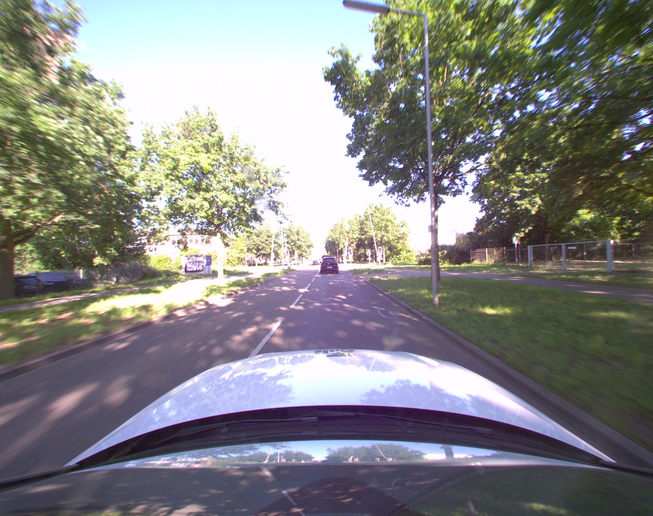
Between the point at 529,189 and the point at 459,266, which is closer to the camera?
the point at 529,189

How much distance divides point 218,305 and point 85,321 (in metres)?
3.45

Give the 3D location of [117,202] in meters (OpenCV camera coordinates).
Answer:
(-10.21, -2.56, 11.67)

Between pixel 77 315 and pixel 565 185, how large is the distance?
20506mm

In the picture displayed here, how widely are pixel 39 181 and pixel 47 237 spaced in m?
10.9

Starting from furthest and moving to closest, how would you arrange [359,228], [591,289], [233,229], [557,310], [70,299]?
1. [359,228]
2. [233,229]
3. [70,299]
4. [591,289]
5. [557,310]

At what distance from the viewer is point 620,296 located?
22.3ft

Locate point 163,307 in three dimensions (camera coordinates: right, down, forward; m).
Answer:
(-5.56, 1.65, 8.10)

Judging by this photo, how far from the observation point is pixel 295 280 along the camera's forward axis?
18375 millimetres

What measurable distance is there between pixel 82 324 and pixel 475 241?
2975 centimetres

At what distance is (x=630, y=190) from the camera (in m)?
11.4

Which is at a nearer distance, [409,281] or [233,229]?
[409,281]

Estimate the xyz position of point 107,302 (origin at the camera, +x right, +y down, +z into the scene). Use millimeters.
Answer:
(-7781, 1567, 8498)

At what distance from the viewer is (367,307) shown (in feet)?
24.8

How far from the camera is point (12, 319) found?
6.65 meters

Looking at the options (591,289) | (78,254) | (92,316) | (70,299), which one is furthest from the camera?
(78,254)

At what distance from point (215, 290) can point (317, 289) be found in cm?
524

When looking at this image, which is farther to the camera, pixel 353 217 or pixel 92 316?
pixel 353 217

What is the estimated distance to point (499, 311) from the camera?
235 inches

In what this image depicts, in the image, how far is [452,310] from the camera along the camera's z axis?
6259 mm

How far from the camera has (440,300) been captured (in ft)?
24.8

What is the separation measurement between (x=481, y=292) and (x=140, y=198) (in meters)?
19.6

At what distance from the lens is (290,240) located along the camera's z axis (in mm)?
52779
